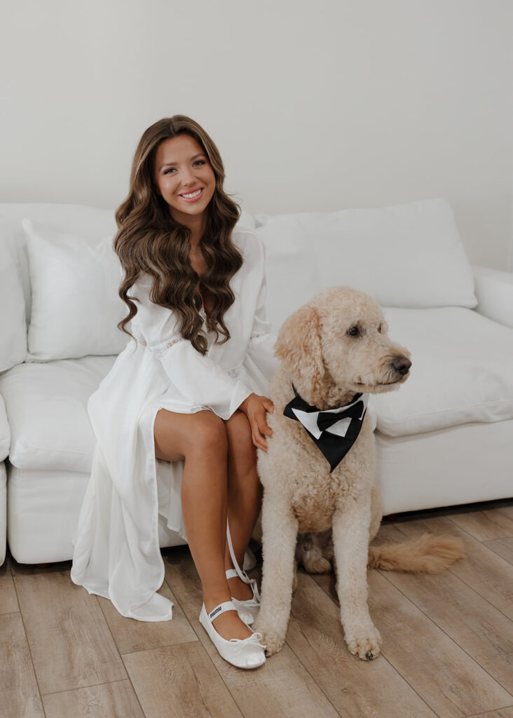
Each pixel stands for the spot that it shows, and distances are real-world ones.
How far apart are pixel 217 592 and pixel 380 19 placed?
2.59 metres

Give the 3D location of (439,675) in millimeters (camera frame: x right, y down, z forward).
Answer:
(406, 704, 1652)

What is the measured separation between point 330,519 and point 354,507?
0.32ft

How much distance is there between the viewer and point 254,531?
6.76 ft

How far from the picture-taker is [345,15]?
318cm

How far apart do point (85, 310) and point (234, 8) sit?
1.46 m

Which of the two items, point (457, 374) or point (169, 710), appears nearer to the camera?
point (169, 710)

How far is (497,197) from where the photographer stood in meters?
3.69

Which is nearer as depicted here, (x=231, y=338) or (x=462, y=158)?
(x=231, y=338)

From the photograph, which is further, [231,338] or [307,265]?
[307,265]

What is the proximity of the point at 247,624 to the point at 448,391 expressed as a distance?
3.08 ft

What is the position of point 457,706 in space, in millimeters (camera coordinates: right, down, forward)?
(422, 728, 1557)

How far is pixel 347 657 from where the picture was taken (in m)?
1.72

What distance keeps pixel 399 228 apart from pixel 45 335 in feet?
4.88

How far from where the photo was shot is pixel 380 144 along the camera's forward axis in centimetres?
341

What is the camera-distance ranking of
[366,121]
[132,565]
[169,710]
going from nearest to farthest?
[169,710] < [132,565] < [366,121]

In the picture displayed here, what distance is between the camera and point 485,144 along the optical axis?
3.60 meters

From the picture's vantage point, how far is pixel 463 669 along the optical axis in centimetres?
167

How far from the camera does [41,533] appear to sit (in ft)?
6.57

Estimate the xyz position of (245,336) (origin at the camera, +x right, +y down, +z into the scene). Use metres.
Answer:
(-0.03, -0.06, 2.10)

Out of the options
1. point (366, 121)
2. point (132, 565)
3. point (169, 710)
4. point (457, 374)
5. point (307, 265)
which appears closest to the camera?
point (169, 710)

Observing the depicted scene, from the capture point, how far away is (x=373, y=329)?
65.7 inches

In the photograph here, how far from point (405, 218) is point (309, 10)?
38.1 inches
